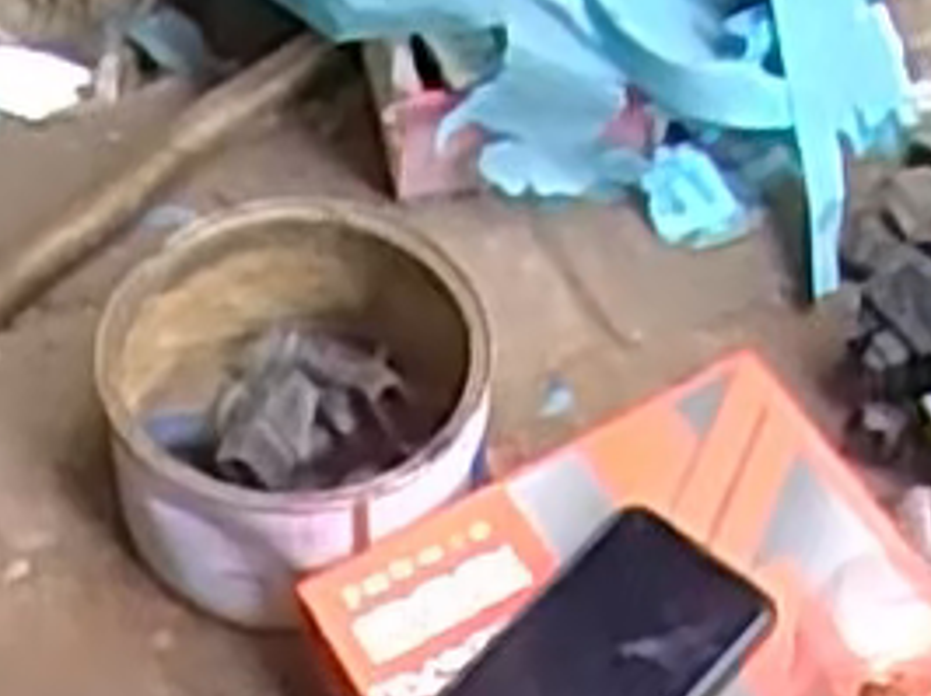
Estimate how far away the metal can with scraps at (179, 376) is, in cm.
90.5
